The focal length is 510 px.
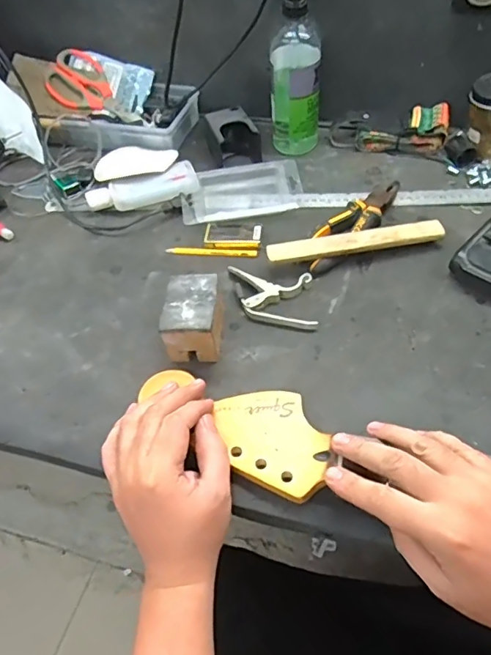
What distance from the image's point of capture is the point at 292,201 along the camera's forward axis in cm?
65.4

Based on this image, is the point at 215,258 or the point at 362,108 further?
the point at 362,108

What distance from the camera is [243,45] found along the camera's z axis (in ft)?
2.285

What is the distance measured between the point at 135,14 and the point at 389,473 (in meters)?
0.717

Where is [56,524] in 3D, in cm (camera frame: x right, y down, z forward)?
(-44.2, 46.1, 117.9)

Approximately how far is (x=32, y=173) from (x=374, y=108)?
0.506m

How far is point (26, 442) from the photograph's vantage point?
18.44 inches

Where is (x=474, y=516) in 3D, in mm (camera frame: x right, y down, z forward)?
(149, 123, 328)

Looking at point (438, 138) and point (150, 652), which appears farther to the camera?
point (438, 138)

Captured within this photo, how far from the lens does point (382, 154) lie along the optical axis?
2.311 ft

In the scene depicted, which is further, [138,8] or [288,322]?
[138,8]

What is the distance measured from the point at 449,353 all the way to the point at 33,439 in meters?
0.403

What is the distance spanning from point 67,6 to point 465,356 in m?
0.744

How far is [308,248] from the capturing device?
0.558 m

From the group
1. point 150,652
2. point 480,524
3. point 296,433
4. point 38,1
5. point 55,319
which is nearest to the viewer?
point 480,524

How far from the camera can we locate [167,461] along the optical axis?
39.5cm

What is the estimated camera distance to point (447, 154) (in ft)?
2.245

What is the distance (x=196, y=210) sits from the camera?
64.2 centimetres

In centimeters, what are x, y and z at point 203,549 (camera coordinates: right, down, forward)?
(-3.3, 17.4, 39.6)

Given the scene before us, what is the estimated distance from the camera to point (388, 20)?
640 millimetres

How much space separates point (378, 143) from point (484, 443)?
44.5 cm

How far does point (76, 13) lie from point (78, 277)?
0.440m

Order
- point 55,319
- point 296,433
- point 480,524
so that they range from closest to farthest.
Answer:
point 480,524, point 296,433, point 55,319
